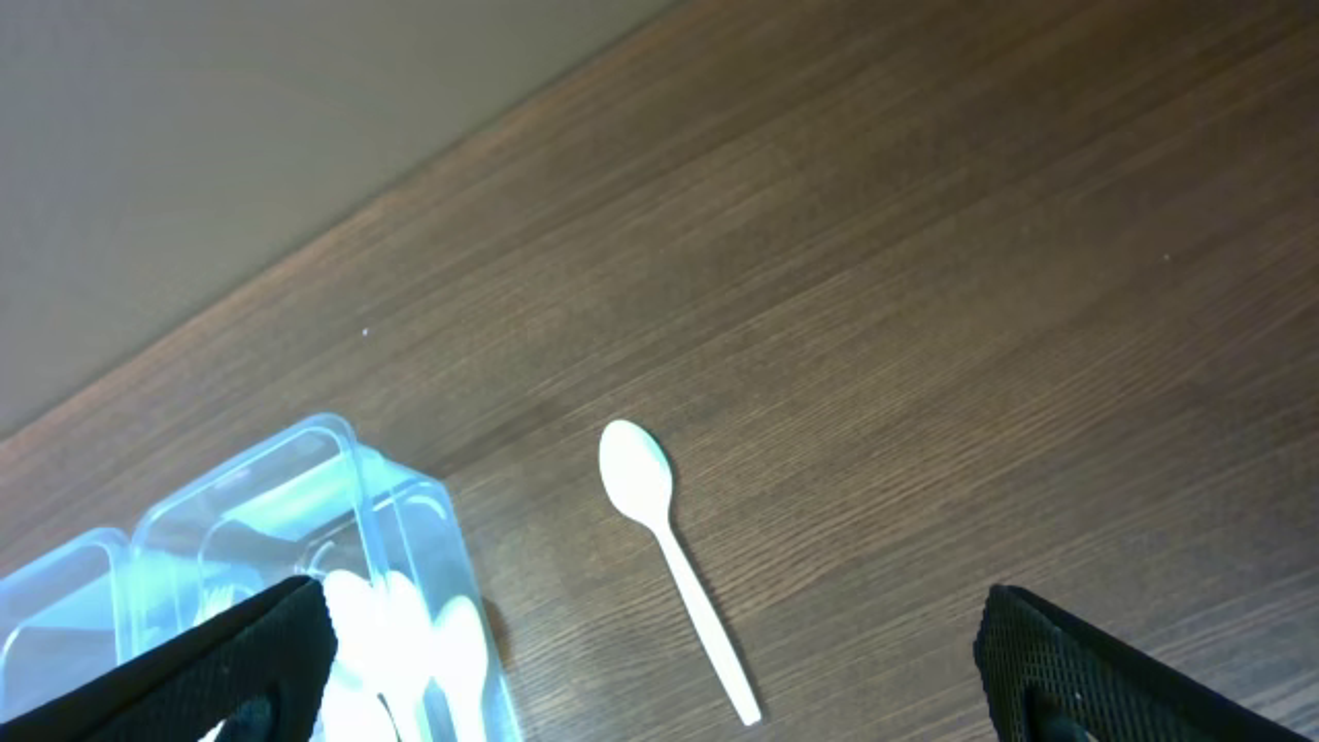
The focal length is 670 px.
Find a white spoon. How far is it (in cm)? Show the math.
Position in the image: (460, 662)
Edges: (435, 668), (487, 668)
Size in the image = 487 - 435 = 52 px
Physical size ≈ 2.7 cm
Depth = focal length · physical size / size in the image = 670 · 2.7 / 52 = 34.8 cm
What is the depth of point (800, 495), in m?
0.343
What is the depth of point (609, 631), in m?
0.345
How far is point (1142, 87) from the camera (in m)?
0.369
